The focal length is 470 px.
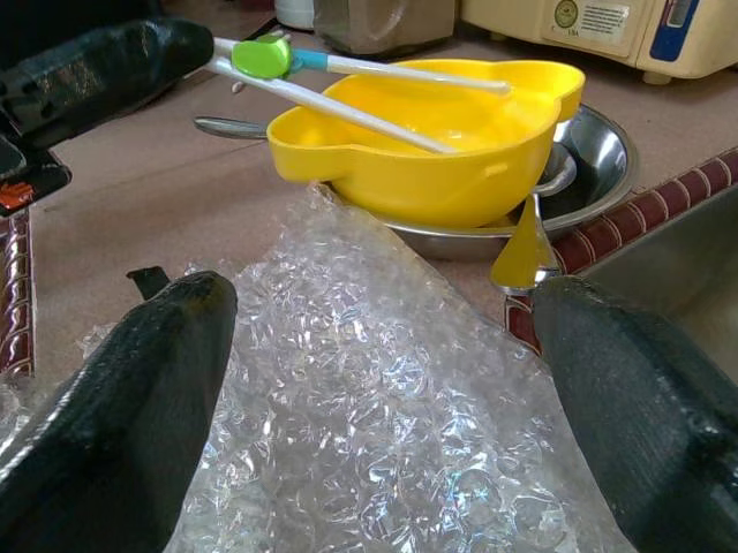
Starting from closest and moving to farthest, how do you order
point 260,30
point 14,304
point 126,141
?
point 14,304, point 126,141, point 260,30

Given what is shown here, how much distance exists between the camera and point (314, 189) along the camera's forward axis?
190 mm

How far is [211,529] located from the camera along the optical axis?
0.339ft

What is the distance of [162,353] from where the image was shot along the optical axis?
0.067m

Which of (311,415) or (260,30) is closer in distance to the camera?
(311,415)

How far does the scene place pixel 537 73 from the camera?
0.748 feet

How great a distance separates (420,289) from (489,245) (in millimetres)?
65

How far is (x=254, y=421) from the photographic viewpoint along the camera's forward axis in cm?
12.1

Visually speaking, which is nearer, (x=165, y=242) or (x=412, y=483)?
(x=412, y=483)

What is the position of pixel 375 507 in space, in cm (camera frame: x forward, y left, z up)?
(9.9, -0.2, -5.1)

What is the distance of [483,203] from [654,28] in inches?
8.46

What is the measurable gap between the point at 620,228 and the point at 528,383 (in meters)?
0.153

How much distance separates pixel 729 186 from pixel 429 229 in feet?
0.652

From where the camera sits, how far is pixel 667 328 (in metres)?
0.068

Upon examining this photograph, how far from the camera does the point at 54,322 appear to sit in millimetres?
203

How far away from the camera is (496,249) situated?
19.6cm

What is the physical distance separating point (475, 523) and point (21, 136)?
0.212 m

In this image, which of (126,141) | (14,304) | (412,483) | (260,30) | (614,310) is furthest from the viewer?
(260,30)

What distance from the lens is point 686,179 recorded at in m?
0.254

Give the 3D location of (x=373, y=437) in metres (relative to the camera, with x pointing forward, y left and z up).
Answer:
(0.109, -0.001, -0.040)

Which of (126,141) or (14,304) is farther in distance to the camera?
(126,141)

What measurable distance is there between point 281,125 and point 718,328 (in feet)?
1.153

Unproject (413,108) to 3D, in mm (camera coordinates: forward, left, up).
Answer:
(252, -25, 88)
